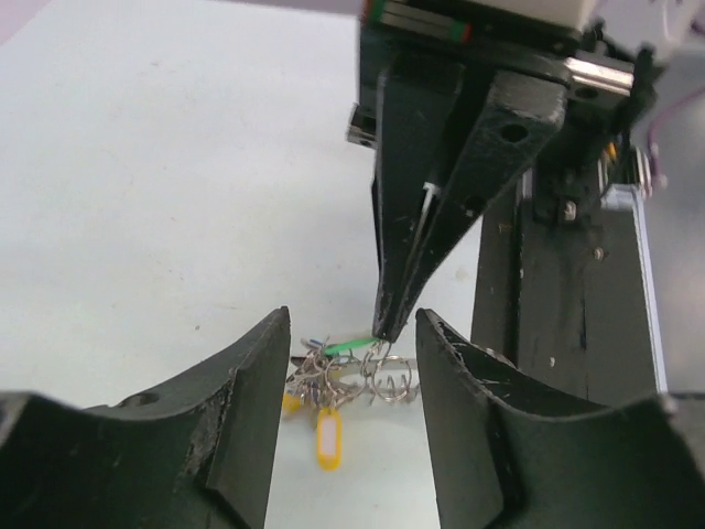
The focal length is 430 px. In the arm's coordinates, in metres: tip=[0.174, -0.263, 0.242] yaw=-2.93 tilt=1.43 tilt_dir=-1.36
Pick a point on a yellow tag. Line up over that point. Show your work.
Yellow tag: pixel (327, 438)
Going straight down, the gripper lands at: (359, 440)
Offset right in the picture ≈ -0.026 m
Offset up in the picture ≈ 0.002 m
Picture right, in the arm's axes = (cos(yaw), sin(yaw)) = (cos(-2.93), sin(-2.93)) = (-0.978, -0.210)
Picture up, in the arm's axes = (-sin(yaw), cos(yaw)) = (0.210, -0.978)
Move = offset right × picture right + offset up × picture up = -0.026 × (-0.978, -0.210) + 0.002 × (0.210, -0.978) = (0.026, 0.004) m
Target = tip + move = (0.174, -0.263) + (0.026, 0.004) = (0.200, -0.259) m
Distance to move = √(0.026² + 0.004²) = 0.026 m
Already lined up (within 0.02 m)? 0.026 ≥ 0.02, so no
